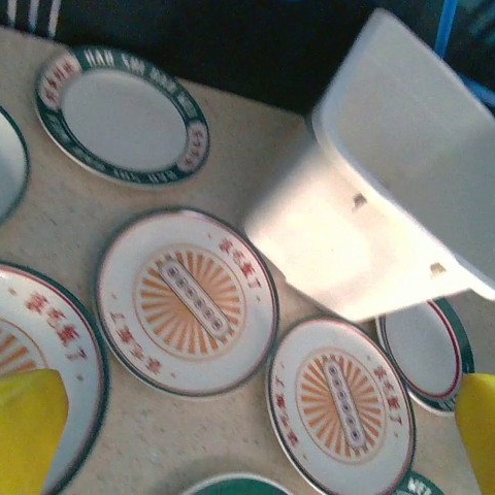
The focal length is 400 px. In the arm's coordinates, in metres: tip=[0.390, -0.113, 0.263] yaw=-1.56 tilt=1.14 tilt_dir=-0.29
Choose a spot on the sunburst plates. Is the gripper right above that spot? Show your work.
Sunburst plates: at (187, 299)
Going straight down, the gripper lands at: (70, 462)
Gap right in the picture: about 0.070 m
Gap up in the picture: about 0.138 m
Picture right, in the arm's axes = (cos(yaw), sin(yaw)) = (cos(-1.56), sin(-1.56)) = (0.011, -1.000)
Picture up, in the arm's axes = (-sin(yaw), cos(yaw)) = (1.000, 0.011)
Move = gap right * picture right + gap up * picture up = 0.070 * (0.011, -1.000) + 0.138 * (1.000, 0.011) = (0.139, -0.068) m
Goal = tip + move = (0.390, -0.113) + (0.139, -0.068) = (0.529, -0.181) m
Distance to move = sqrt(0.139^2 + (-0.068)^2) = 0.155 m
Lined up (within 0.02 m)? 0.155 >= 0.02, so no
